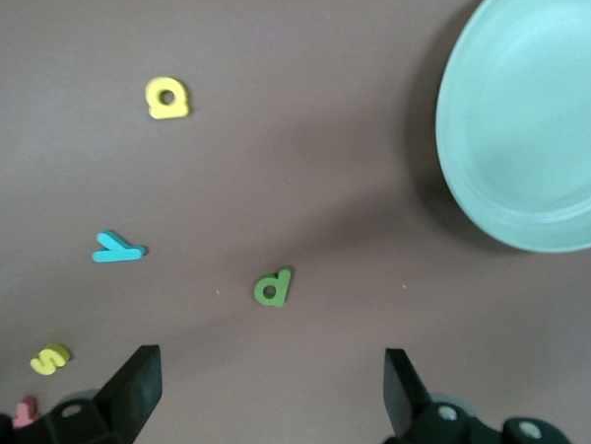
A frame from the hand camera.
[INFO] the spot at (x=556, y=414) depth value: 35.4 centimeters.
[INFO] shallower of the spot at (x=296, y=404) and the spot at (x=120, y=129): The spot at (x=120, y=129).
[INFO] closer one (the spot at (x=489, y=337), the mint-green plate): The mint-green plate.
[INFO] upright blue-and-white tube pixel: Not in frame.
